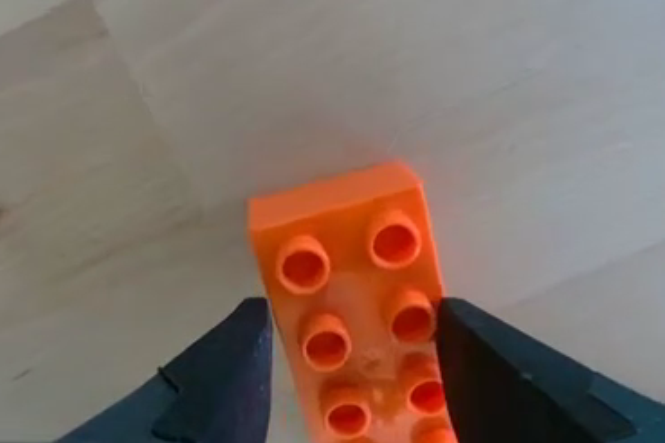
To be in line with the orange block at (357,328), the fingertips should slide 0.2 centimeters right.
The orange block at (357,328) has a depth from the camera of 10.8 centimeters.
